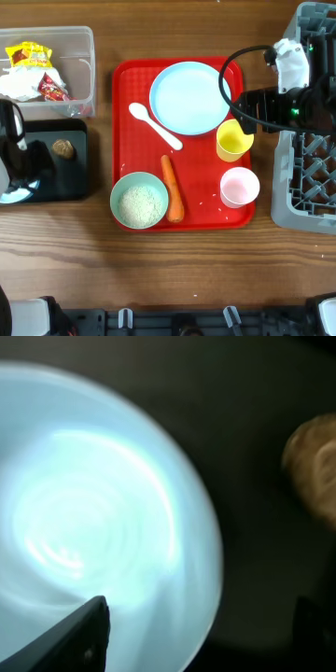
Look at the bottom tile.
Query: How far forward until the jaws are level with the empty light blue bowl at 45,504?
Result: 4.9 centimetres.
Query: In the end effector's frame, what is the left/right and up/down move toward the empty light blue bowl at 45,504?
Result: Left by 6.9 centimetres, up by 1.4 centimetres.
